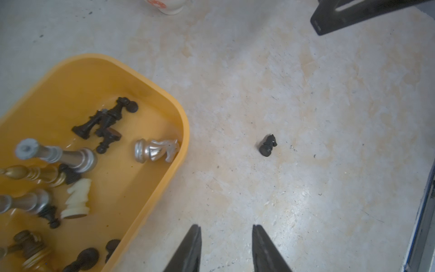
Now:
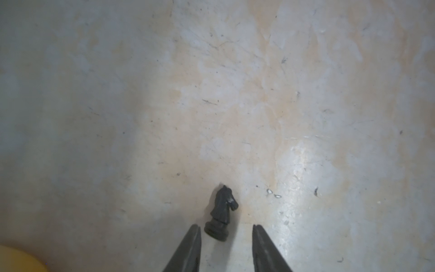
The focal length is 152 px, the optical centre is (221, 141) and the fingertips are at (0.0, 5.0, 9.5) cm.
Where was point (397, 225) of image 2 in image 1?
[353, 188]
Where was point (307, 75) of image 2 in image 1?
[321, 102]
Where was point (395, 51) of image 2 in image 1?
[366, 107]
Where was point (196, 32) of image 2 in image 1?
[275, 68]
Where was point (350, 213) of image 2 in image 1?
[330, 173]
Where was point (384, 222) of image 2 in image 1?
[347, 184]
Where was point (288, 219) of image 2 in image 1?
[298, 163]
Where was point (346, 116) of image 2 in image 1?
[337, 127]
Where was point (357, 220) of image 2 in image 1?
[333, 177]
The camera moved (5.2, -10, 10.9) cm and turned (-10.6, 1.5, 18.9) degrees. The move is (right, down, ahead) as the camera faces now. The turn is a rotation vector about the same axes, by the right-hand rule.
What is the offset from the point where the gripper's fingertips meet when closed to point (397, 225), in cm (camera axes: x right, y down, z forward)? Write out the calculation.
Match in image 1: (353, 188)
Lens distortion: small
Corrected for the turn = (353, 188) rotated by (10.6, -1.5, -18.9) degrees = (348, 116)
Parallax in y = 116 − 225 = -109 px
Pixels from centre = 116 − 141 = -25 px
Depth = (focal length × move down − pixels from centre × move ahead) / parallax = (152 × (-10) − (-25) × 10.9) / (-109) = (-1520 − (-272.5)) / (-109) = -1247.5 / (-109) = 11.4 cm
Right of the camera ≈ 13.3 cm
Down from the camera ≈ 5.8 cm
From the fingertips = (right, down, depth) − fingertips = (13.3, 5.8, 11.4) − (0.0, 5.0, 9.5) = (13.3, 0.8, 1.9) cm
Between the fingers? no
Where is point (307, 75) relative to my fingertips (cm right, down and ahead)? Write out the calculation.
Match in image 1: (321, 102)
Lens distortion: small
Corrected for the turn = (321, 102) rotated by (10.6, -1.5, -18.9) degrees = (300, 39)
Parallax in y = 39 − 75 = -36 px
Pixels from centre = 39 − 141 = -102 px
Depth = (focal length × move down − pixels from centre × move ahead) / parallax = (152 × (-10) − (-102) × 10.9) / (-36) = (-1520 − (-1111.8)) / (-36) = -408.2 / (-36) = 11.3 cm
Right of the camera ≈ 6.3 cm
Down from the camera ≈ -4.7 cm
From the fingertips = (right, down, depth) − fingertips = (6.3, -4.7, 11.3) − (0.0, 5.0, 9.5) = (6.3, -9.7, 1.8) cm
Between the fingers? no
